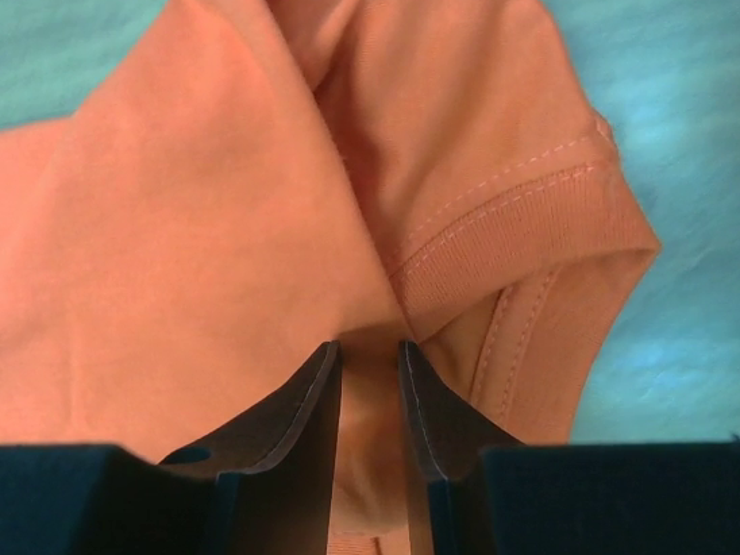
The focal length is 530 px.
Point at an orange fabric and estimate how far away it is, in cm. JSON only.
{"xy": [357, 150], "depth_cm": 14.0}
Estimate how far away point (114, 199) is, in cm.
15.9
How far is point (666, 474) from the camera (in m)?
0.032
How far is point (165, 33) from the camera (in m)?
0.139
